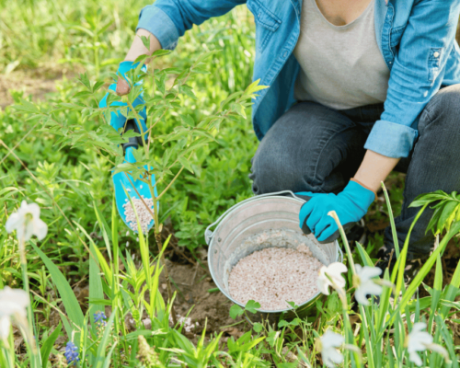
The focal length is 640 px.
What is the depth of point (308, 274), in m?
1.352
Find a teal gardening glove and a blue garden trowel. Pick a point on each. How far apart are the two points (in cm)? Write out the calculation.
Teal gardening glove: pixel (338, 203), depth ≈ 123.8 cm
Blue garden trowel: pixel (129, 148), depth ≈ 130.5 cm
Gap in the image plane ≈ 43.2 cm
Depth gap = 130.5 - 123.8 = 6.7 cm
Total distance = √(gap in the image plane² + depth gap²) = √(43.2² + 6.7²) = 43.7 cm
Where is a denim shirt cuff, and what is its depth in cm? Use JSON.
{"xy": [391, 139], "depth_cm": 123.9}
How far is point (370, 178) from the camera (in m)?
1.262
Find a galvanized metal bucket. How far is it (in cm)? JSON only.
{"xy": [274, 231], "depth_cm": 145.7}
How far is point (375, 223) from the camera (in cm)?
152.9
